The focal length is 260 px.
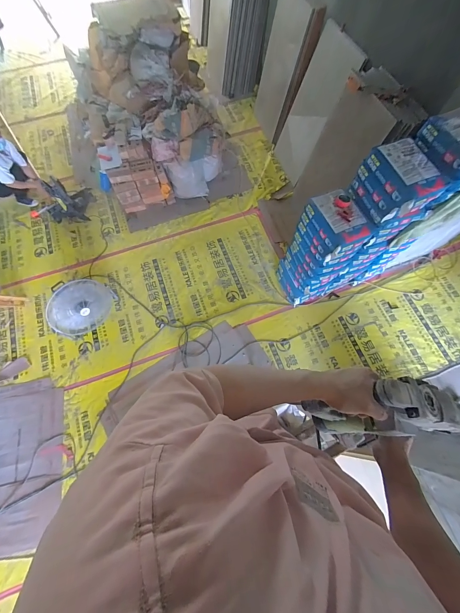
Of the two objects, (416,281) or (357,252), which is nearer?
(357,252)

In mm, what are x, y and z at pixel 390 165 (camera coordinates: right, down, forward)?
(822, -722, 1339)

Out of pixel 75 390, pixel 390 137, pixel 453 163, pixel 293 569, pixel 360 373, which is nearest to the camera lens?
pixel 293 569

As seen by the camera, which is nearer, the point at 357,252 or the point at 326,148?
the point at 357,252

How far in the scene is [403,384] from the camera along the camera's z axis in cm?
42.9

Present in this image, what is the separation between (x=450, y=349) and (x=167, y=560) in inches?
113.33

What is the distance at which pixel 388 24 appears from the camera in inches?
64.44

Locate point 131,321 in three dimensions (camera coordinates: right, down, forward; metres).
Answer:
(-0.890, 0.135, 2.347)

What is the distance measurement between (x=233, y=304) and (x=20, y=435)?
1.934 metres

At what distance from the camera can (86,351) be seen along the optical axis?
2.236 meters

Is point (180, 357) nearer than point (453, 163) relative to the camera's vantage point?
No

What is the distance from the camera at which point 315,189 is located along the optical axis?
2.349 metres

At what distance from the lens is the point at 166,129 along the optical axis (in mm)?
2367

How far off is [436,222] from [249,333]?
1499 millimetres

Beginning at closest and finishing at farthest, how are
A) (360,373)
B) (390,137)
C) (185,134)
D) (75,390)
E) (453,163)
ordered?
(360,373) → (453,163) → (390,137) → (75,390) → (185,134)

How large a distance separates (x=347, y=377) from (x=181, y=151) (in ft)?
8.798

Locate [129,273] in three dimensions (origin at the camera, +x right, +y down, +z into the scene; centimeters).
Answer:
(-95.8, -31.9, 248.1)

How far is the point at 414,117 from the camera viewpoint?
1.618m

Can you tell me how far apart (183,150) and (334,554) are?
287.6 centimetres

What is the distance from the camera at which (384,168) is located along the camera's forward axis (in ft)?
4.521

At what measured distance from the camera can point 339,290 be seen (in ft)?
7.724

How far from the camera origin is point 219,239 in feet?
8.599

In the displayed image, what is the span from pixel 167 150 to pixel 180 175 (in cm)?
24.9
